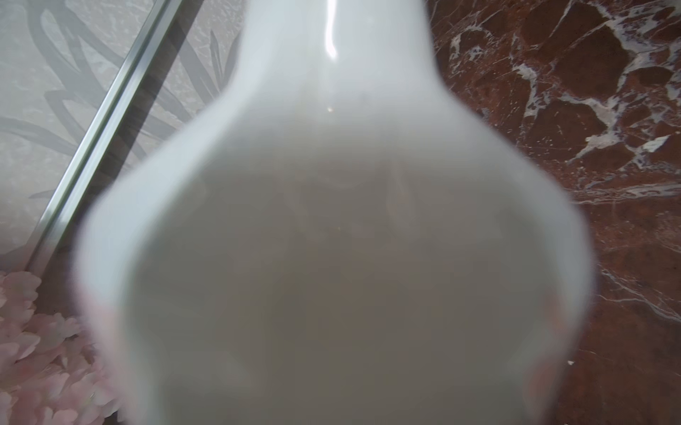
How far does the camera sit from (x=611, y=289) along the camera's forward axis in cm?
20.1

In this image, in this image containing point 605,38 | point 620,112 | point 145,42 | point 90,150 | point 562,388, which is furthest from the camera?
point 145,42

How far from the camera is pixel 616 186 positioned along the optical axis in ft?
0.72

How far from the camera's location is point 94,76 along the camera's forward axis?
404 mm

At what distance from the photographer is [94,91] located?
0.41m

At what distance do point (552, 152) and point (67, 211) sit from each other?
670 millimetres

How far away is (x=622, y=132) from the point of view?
0.23 meters

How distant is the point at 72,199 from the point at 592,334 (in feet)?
2.18

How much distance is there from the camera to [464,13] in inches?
16.97

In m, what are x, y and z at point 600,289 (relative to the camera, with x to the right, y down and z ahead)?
(0.225, 0.063, 0.205)

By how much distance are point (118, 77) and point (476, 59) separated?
0.59 m

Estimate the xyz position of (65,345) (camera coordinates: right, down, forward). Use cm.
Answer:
(-32.6, 15.0, 28.4)

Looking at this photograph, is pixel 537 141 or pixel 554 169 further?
pixel 537 141

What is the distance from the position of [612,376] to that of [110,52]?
754mm

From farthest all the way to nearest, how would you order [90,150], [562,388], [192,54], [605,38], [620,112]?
[192,54], [90,150], [605,38], [620,112], [562,388]

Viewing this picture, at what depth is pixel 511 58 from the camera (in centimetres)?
33.6

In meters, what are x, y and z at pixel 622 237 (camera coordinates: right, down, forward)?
(0.245, 0.021, 0.207)

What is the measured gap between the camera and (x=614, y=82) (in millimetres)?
246

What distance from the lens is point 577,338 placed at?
0.681 feet

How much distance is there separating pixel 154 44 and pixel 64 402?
1.630 ft

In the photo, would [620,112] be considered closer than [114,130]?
Yes

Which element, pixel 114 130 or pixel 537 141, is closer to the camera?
pixel 537 141

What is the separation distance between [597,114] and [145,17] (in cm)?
69.6
